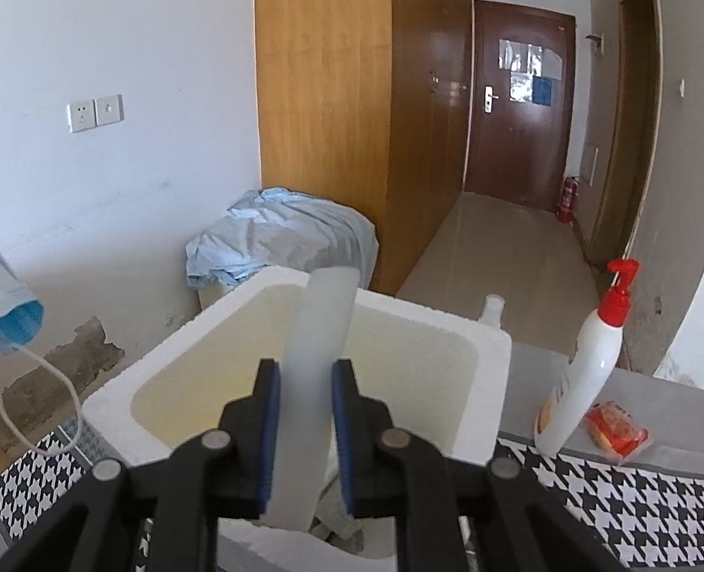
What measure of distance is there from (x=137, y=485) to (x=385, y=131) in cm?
132.5

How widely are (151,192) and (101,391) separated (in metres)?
1.086

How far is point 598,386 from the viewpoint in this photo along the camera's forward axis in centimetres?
24.9

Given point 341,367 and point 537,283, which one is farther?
point 537,283

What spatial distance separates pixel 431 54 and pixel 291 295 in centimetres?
180.0

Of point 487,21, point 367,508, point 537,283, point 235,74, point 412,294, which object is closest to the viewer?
point 367,508

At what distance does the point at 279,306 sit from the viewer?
0.245 m

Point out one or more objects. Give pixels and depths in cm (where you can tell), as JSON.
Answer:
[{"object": "pump bottle", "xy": [585, 377], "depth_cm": 25.1}, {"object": "white foam box", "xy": [478, 347], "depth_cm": 19.8}, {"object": "pale translucent strip", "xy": [318, 347], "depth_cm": 12.7}, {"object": "counter", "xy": [632, 501]}]

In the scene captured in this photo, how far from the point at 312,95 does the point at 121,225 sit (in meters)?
0.853

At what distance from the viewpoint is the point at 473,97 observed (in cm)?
310.9

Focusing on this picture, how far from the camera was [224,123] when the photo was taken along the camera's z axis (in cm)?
123.3

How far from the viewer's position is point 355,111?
123.2 centimetres

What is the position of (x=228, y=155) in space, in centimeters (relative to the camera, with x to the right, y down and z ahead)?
(-47.9, -51.8, 130.8)

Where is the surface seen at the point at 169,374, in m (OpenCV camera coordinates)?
(-0.095, 0.048, 0.171)

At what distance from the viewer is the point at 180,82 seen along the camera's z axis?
97.7 cm

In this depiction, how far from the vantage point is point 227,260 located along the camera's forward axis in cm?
114.2

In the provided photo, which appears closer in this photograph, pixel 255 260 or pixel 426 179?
pixel 255 260

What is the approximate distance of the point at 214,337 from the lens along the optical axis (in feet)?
0.655
